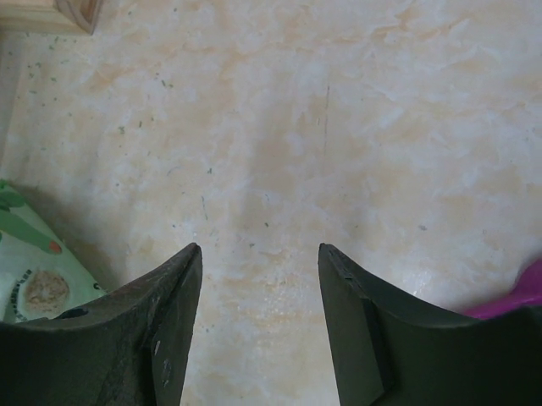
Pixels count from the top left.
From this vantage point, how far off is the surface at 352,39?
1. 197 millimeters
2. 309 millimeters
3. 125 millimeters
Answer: 2.
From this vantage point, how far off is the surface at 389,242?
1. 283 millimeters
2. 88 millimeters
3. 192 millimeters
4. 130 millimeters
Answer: 1.
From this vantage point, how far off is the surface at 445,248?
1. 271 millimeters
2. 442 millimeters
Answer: 1.
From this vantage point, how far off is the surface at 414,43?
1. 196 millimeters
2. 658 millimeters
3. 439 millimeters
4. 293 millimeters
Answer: 4.
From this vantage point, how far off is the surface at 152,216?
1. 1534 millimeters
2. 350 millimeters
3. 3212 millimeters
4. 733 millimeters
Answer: 2.
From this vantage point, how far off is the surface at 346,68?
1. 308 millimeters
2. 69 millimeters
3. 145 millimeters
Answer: 1.
